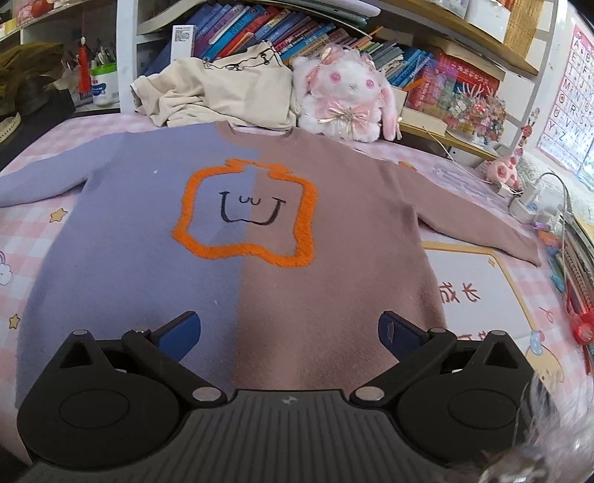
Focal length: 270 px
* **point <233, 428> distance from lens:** 4 centimetres
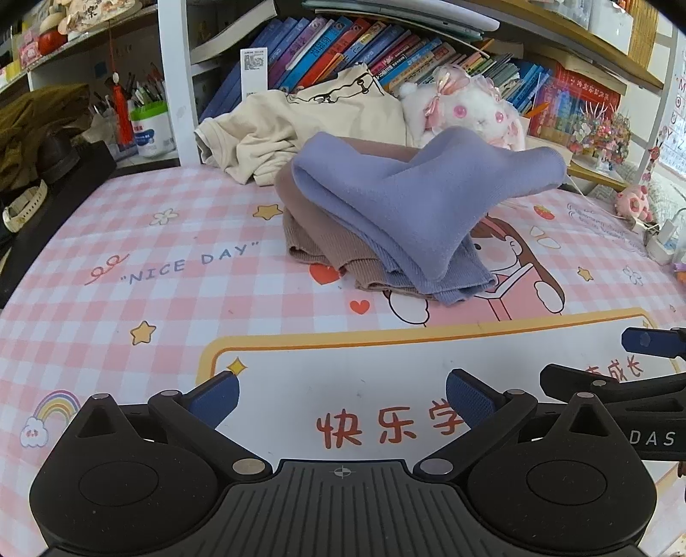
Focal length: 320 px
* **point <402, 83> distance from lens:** 45 centimetres
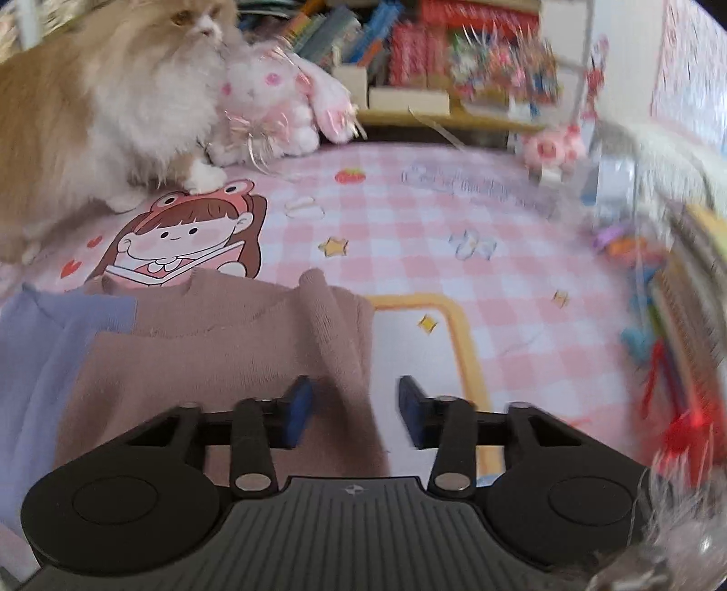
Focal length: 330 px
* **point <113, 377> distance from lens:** 16 centimetres
